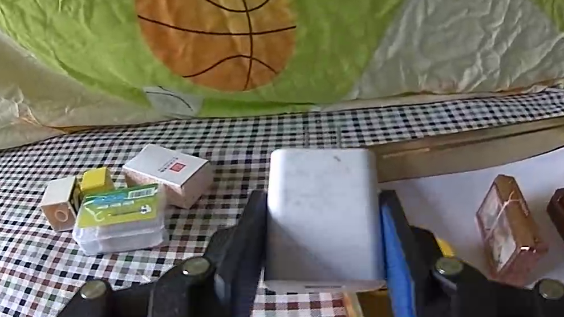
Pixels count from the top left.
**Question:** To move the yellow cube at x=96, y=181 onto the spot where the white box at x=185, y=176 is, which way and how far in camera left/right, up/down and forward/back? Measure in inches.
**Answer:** 3.3 right, 0.3 up, 0.6 forward

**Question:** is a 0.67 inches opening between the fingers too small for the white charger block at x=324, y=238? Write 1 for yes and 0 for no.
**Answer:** 1

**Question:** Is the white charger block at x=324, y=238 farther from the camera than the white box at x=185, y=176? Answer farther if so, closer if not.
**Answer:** closer

